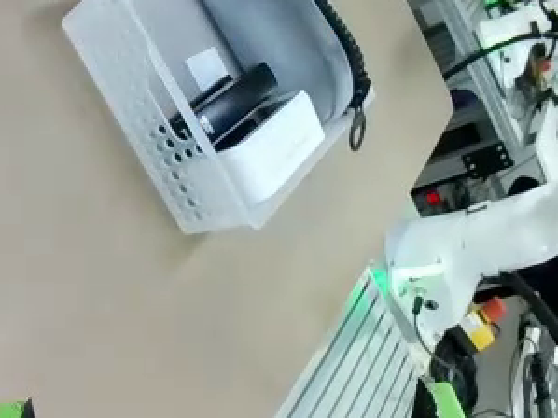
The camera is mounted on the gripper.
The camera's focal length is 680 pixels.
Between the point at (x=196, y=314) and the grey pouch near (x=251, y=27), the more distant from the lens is the grey pouch near (x=251, y=27).
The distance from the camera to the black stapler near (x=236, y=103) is 55.7 centimetres.
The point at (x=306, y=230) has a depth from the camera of 66.6 centimetres.
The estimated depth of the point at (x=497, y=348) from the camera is 126.2 centimetres.
